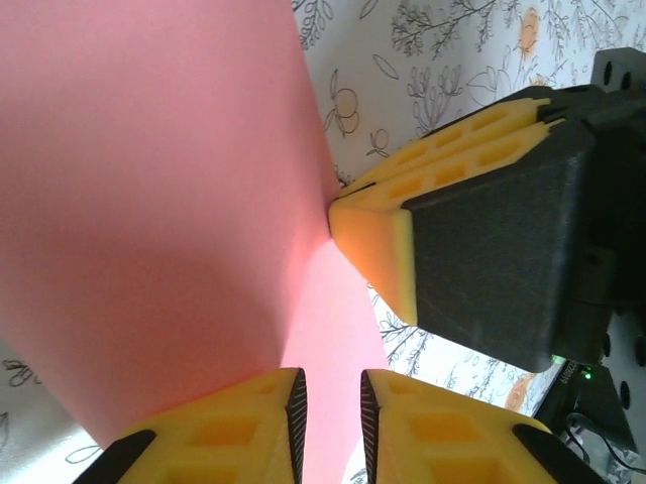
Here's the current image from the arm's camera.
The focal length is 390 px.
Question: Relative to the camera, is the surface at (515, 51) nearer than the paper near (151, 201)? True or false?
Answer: false

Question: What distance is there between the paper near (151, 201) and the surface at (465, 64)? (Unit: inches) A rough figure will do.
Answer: approximately 5 in

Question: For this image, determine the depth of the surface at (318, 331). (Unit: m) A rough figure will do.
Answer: approximately 0.12 m

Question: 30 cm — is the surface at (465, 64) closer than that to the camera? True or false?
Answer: true

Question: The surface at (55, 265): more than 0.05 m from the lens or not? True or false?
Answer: true

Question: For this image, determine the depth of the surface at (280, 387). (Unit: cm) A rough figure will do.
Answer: approximately 8 cm

